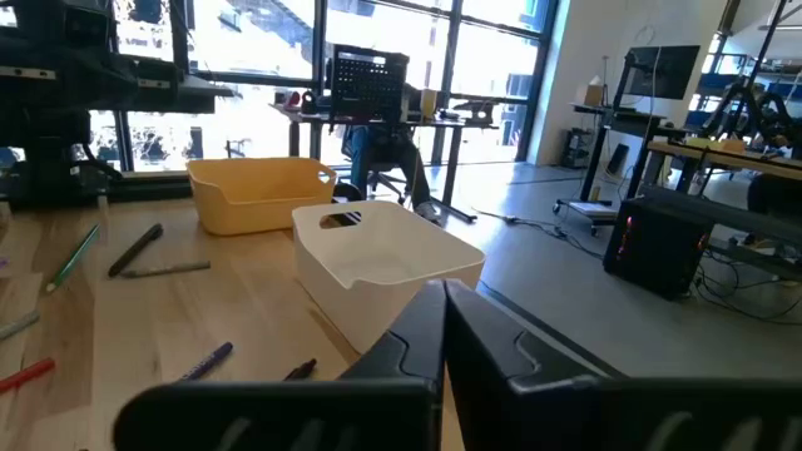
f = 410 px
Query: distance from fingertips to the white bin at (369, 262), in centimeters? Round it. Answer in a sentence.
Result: The distance from the fingertips to the white bin is 42 centimeters.
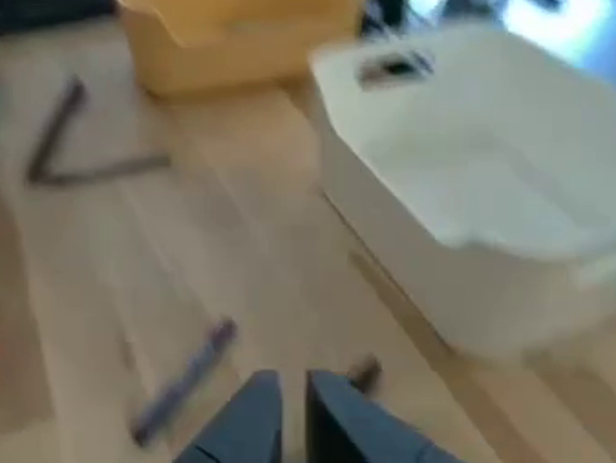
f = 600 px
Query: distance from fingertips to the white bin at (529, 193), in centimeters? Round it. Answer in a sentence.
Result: The distance from the fingertips to the white bin is 32 centimeters.
